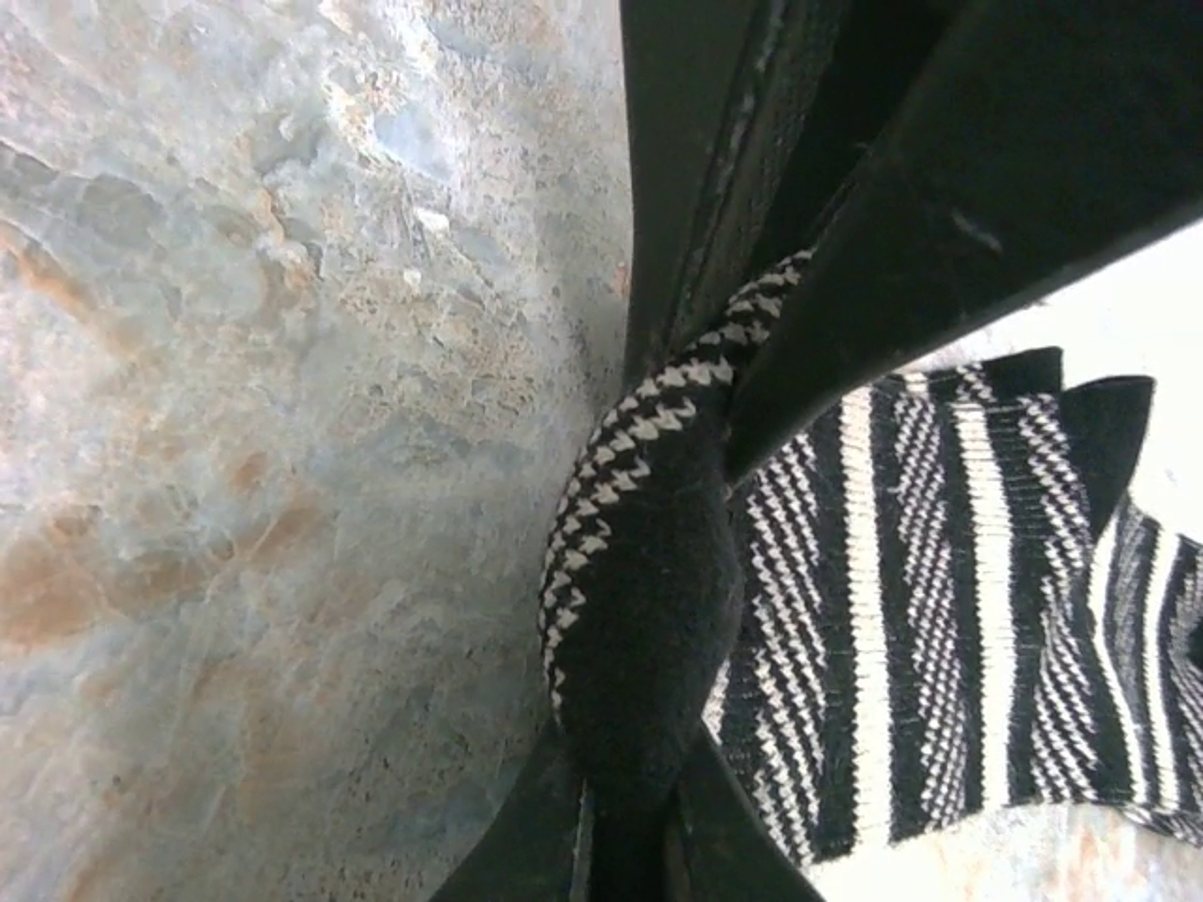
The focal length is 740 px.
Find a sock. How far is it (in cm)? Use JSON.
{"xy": [929, 699], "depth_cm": 13.9}
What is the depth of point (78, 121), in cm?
7.7
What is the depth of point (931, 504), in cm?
14.8
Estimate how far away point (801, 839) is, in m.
0.116
